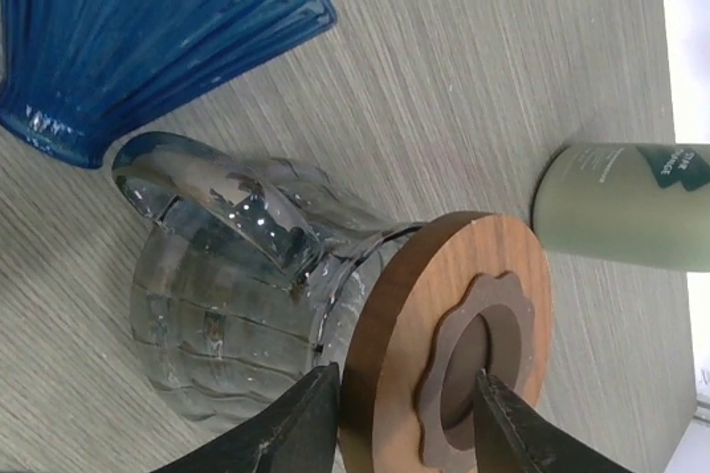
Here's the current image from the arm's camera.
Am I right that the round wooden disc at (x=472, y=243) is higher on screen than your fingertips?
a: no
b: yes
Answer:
b
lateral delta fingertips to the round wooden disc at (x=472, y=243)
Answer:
0.7 inches right.
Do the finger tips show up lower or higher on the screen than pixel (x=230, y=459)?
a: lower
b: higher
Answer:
b
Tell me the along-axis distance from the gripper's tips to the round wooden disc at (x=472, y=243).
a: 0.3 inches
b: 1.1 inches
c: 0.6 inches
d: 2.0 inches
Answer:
b
